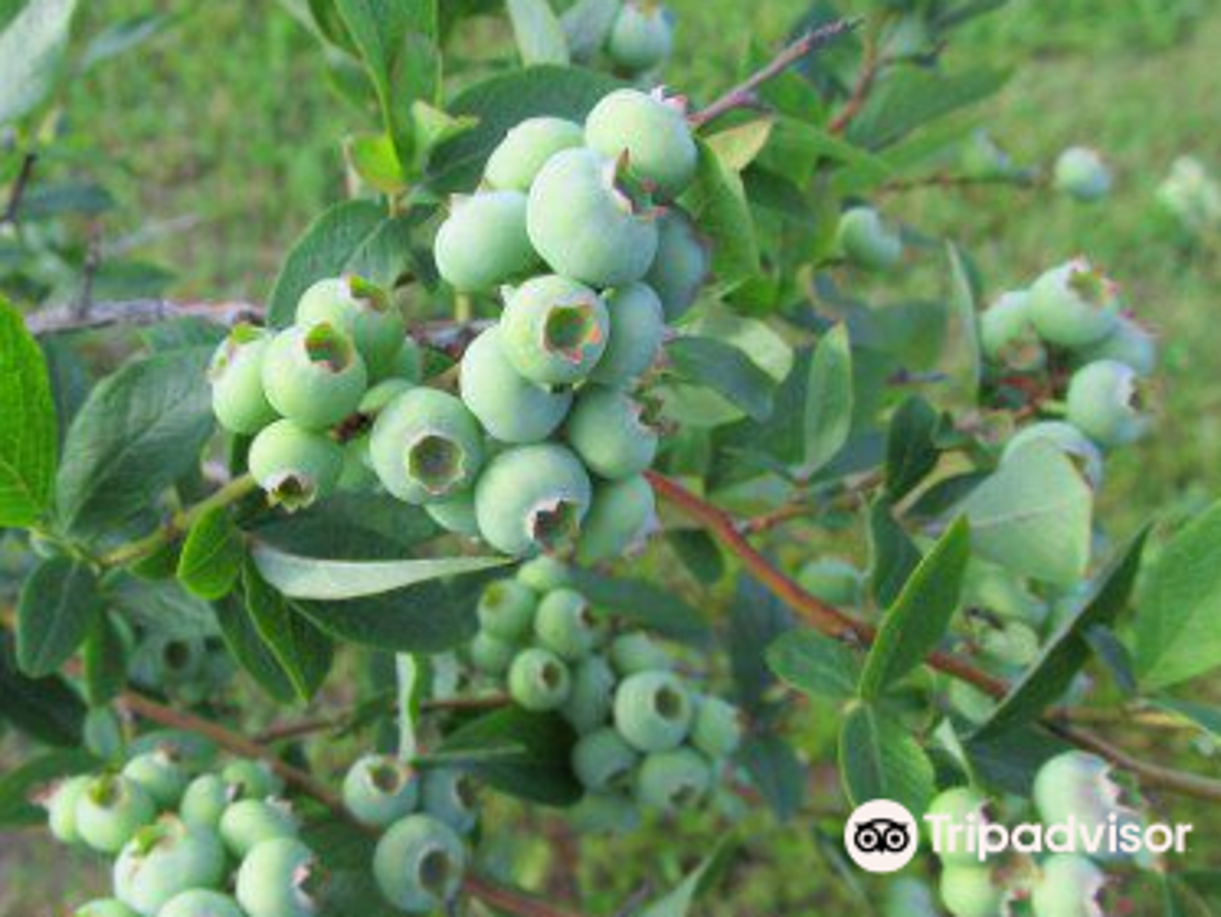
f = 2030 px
The unripe green blueberry near (x=590, y=221) is roughly 1.3 centimeters across.
In the depth comparison of the blueberry cluster near (x=603, y=692) and the unripe green blueberry near (x=590, y=221), the closer one is the unripe green blueberry.
